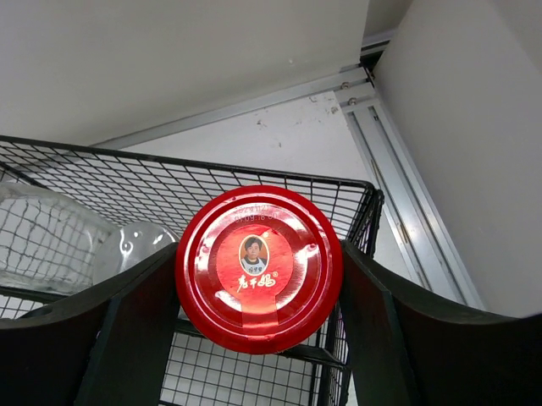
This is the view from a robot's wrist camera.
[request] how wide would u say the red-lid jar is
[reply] About 58 millimetres.
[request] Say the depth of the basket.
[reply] 349 millimetres from the camera.
